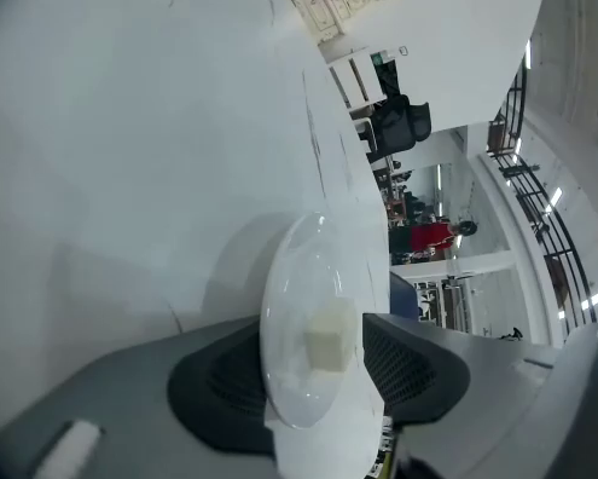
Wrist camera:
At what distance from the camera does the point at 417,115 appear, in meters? 0.966 m.
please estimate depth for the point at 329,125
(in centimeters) 23.6 cm.
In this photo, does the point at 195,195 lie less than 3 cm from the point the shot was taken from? No.
